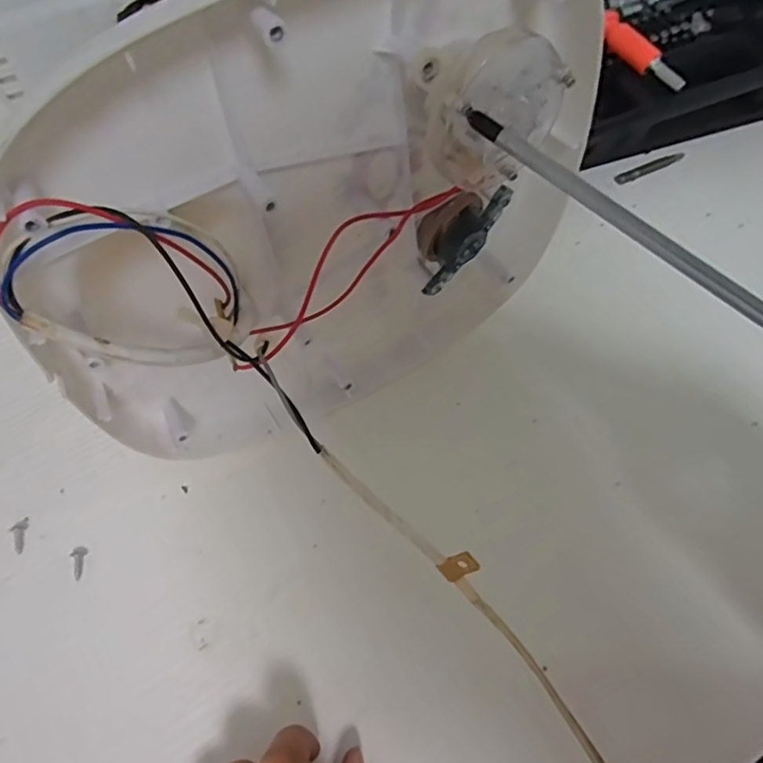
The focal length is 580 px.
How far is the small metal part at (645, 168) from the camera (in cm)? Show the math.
Edges: (614, 182), (684, 154)
True size: about 4.7 cm
Size in pixels = sqrt((684 - 614)^2 + (182 - 154)^2) = 75 px
Distance = focal length * true size / size in pixels = 580 * 4.7 / 75 = 36.3 cm
